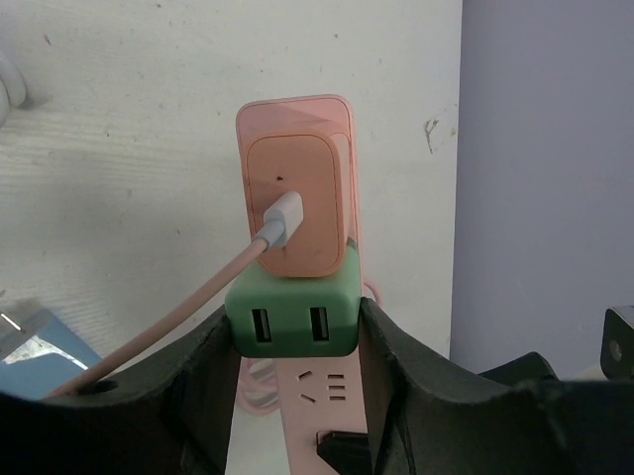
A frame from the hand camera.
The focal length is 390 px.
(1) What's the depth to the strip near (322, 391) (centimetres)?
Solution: Close to 18.0 cm.
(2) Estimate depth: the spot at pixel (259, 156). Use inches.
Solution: Depth: 4.3 in.
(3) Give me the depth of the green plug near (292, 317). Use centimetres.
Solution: Somewhere near 12.1 cm.
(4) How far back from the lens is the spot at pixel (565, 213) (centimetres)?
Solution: I'd estimate 55.8 cm.
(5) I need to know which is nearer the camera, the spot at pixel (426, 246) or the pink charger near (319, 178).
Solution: The pink charger near (319, 178) is closest.
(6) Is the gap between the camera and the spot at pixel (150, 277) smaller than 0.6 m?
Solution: Yes
